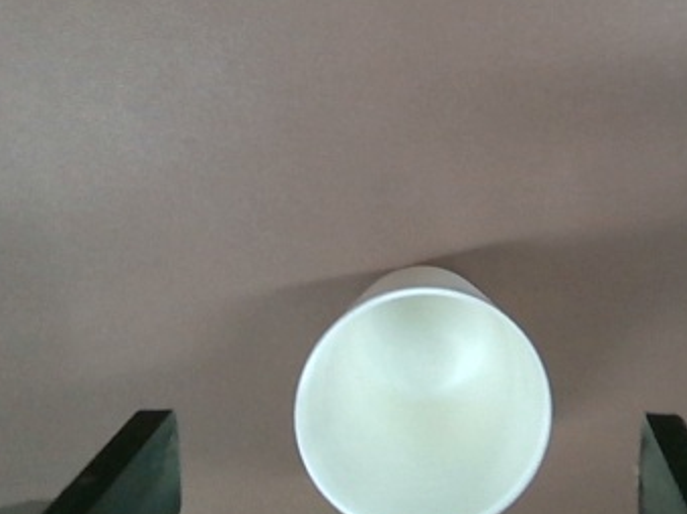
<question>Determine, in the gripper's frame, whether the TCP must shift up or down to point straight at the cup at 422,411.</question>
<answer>Down.</answer>
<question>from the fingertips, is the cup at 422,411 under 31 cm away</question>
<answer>Yes.</answer>
